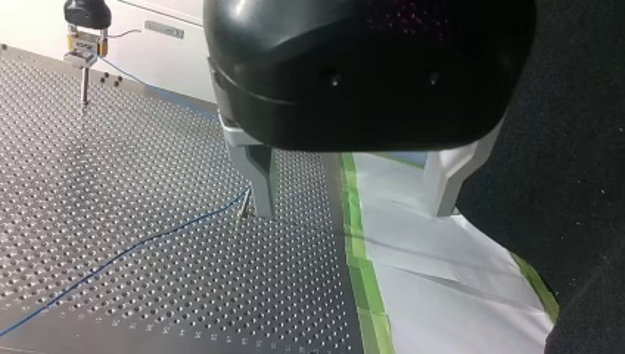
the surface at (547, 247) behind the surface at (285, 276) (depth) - 26.2 centimetres
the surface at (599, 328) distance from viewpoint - 70.1 centimetres
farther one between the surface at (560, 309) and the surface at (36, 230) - the surface at (560, 309)
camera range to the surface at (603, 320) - 69.9 centimetres
